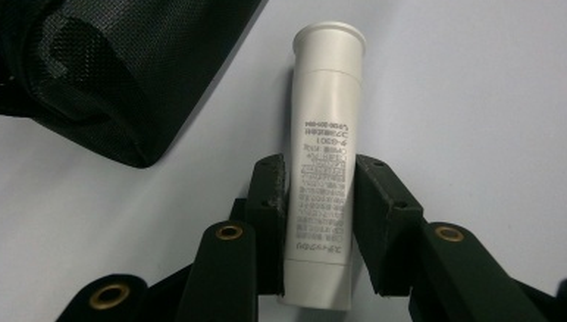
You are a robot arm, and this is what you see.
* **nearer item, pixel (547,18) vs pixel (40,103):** pixel (40,103)
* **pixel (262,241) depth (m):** 0.08
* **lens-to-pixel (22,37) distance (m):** 0.07
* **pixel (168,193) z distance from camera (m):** 0.12
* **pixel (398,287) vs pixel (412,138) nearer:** pixel (398,287)
